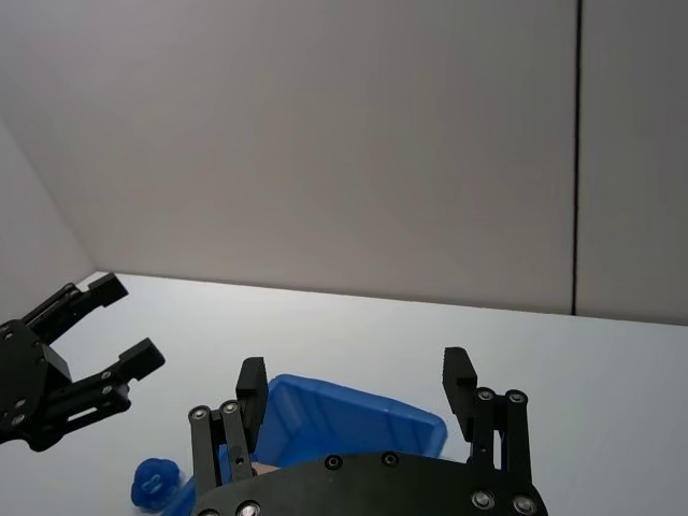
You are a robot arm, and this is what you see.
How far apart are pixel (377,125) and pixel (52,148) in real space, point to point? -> 67.0 centimeters
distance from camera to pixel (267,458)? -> 40.3 centimeters
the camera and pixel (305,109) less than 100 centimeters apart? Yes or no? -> Yes
